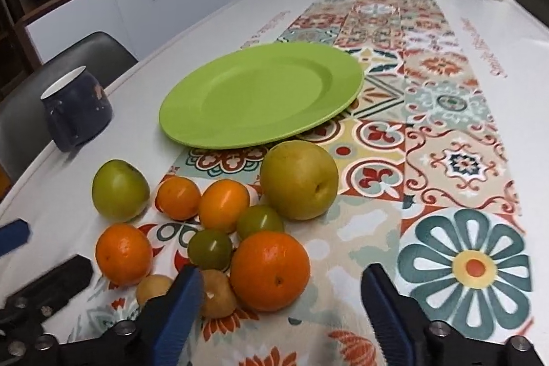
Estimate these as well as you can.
Query: If the camera moved only as far as the yellow-green pear is away, would it still fall short of the dark blue mug?
Result: yes
Query: By the rule that equal-sized things look smaller with distance, which of two equal-sized objects at these positions would seem largest, the dark blue mug or the yellow-green pear?
Result: the yellow-green pear
Query: Where, right or left, would the dark blue mug be in a left-right mirrored copy of the picture?
Result: right
Query: If the yellow-green pear is towed to the left on screen, is it being pulled toward the dark blue mug?
Result: yes
